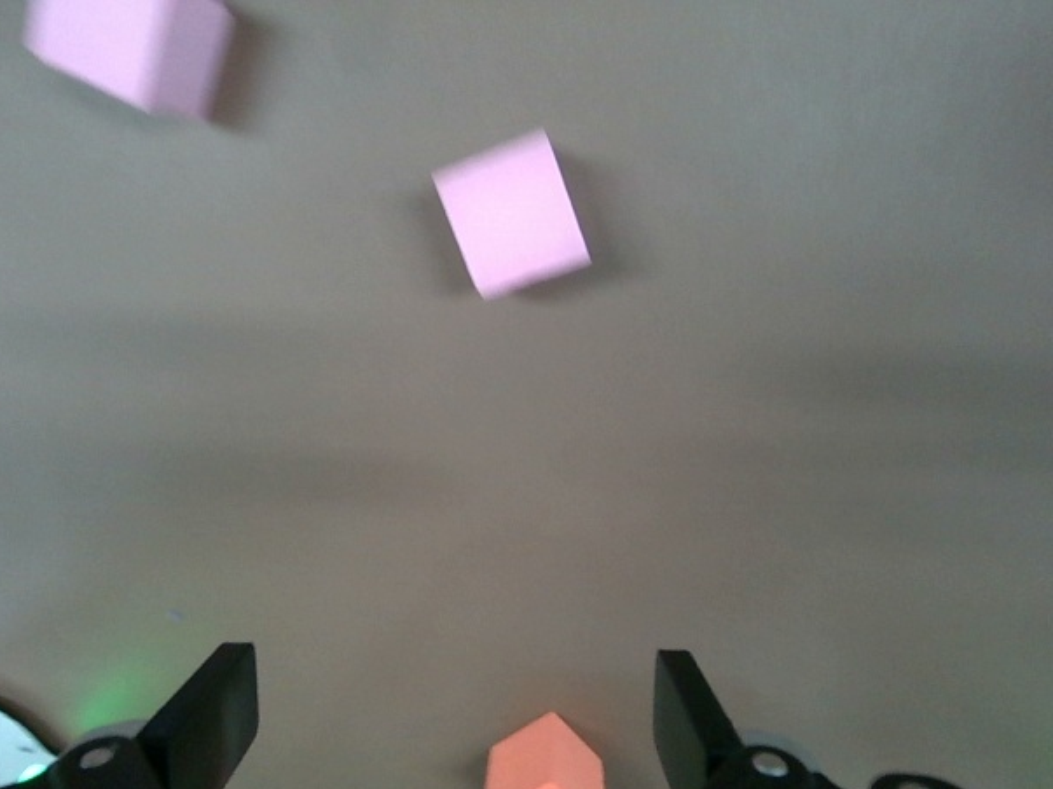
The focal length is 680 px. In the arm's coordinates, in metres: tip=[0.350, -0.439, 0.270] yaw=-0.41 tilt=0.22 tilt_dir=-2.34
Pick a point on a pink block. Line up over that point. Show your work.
Pink block: at (512, 217)
Where the gripper would land: (516, 399)
Offset right in the image ≈ 0.002 m
Offset up in the image ≈ 0.110 m
Image right, in the arm's axes = (cos(yaw), sin(yaw)) = (cos(-0.41), sin(-0.41)) = (0.917, -0.399)
Image up, in the arm's axes = (-sin(yaw), cos(yaw)) = (0.399, 0.917)
Move = offset right × image right + offset up × image up = 0.002 × (0.917, -0.399) + 0.110 × (0.399, 0.917) = (0.046, 0.100) m
Target = tip + move = (0.350, -0.439) + (0.046, 0.100) = (0.396, -0.339) m
Distance to move = √(0.046² + 0.100²) = 0.110 m
Lined up before moving (within 0.02 m)? 0.110 ≥ 0.02, so no
